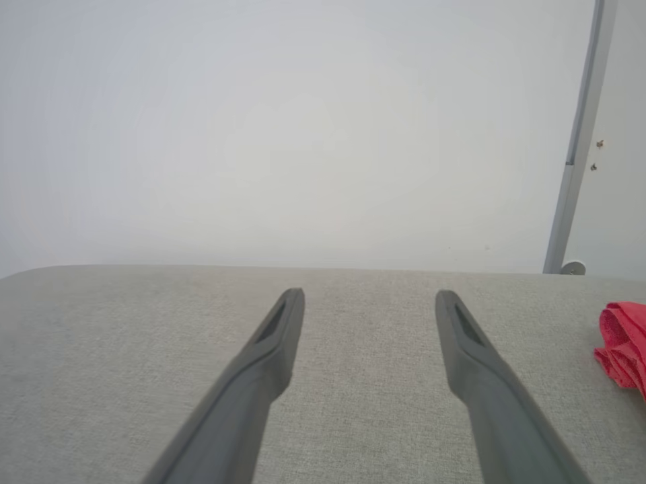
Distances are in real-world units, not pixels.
What's the as-the-crow-flies distance from the spot at x=426, y=405 to the spot at x=378, y=250?
37.9 cm or so.
between the spot at x=60, y=289 and the spot at x=468, y=453 which is further from camera
The spot at x=60, y=289 is further away.
How far is the spot at x=426, y=405 from where the picture was taken?
I'd estimate 23.7 cm.
Of the spot at x=81, y=171 and the spot at x=575, y=333, which is a longer way from the camera?
The more distant is the spot at x=81, y=171.
Would the spot at x=378, y=250 be more than 32 cm from the camera in this shot?
Yes
how far away is the spot at x=387, y=336 from the camera in this shot
About 30.6 cm.
